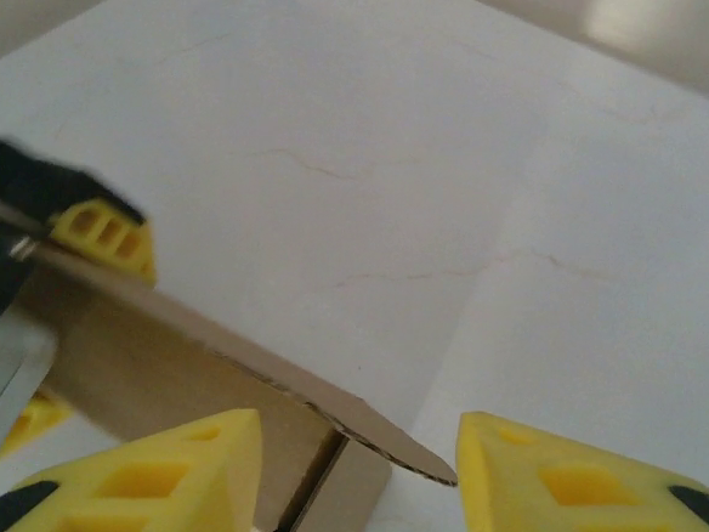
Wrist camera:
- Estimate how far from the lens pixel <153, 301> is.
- about 191 mm
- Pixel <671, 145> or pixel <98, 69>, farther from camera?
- pixel <98, 69>
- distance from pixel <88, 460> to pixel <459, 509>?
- about 262 mm
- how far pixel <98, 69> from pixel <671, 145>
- about 602 mm
